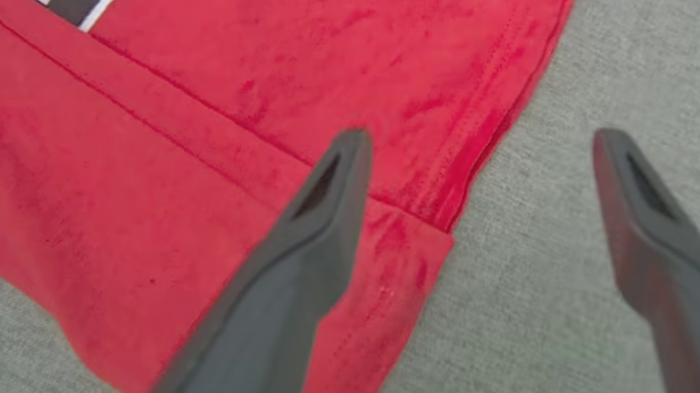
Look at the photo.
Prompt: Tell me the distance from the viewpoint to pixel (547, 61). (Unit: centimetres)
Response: 19.5 centimetres.

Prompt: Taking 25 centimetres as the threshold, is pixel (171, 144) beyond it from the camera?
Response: No.

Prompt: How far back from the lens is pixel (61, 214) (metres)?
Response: 0.193 metres.

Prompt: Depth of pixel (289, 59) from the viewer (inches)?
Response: 7.8 inches.

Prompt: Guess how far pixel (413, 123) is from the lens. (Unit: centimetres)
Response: 19.3 centimetres.

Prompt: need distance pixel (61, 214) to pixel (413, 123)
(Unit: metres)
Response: 0.112 metres.

